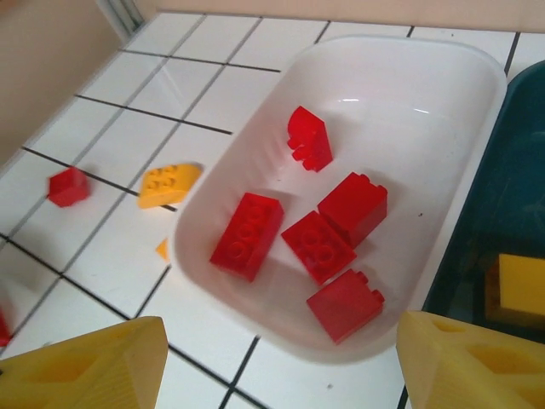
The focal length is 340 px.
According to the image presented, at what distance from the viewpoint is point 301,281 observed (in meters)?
0.25

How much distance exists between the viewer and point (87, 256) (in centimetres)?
31.6

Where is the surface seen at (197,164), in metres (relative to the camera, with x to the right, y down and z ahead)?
(-0.075, -0.044, 0.342)

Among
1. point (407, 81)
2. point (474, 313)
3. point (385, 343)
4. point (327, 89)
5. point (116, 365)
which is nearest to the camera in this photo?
point (116, 365)

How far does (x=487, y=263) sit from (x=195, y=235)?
19.9 centimetres

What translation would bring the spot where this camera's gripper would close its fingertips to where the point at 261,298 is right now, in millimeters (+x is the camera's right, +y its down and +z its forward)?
(-10, 33, 156)

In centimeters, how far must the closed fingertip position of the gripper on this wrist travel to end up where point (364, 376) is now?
14.8

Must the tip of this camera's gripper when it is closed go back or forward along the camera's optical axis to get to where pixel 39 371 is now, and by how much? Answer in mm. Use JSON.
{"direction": "back", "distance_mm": 28}

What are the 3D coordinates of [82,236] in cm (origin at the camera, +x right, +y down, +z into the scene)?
(-18.8, 2.8, 33.1)

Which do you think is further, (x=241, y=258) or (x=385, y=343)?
(x=241, y=258)

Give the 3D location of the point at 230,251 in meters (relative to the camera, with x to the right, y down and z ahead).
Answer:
(-0.031, 0.033, 0.252)

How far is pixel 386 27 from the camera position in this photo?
37.9 centimetres

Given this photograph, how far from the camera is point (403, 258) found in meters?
0.24

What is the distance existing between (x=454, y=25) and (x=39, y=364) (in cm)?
43.3

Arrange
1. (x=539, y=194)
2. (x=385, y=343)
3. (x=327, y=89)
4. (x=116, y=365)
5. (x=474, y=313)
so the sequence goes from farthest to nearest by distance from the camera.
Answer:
(x=327, y=89) > (x=539, y=194) > (x=474, y=313) > (x=385, y=343) > (x=116, y=365)

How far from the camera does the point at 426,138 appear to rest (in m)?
0.28

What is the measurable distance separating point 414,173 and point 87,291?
0.977 ft

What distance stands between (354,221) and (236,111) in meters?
0.21

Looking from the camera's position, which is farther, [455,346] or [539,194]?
[539,194]

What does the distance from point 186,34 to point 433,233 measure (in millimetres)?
436

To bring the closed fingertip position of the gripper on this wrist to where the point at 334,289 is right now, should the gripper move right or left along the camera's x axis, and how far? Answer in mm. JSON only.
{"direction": "right", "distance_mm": 39}

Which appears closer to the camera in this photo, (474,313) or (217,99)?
(474,313)

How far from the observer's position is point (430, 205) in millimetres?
254

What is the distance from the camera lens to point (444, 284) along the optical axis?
8.48 inches

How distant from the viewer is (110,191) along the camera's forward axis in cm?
35.4

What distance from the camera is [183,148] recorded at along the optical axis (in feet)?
1.18

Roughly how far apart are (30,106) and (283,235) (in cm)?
47.1
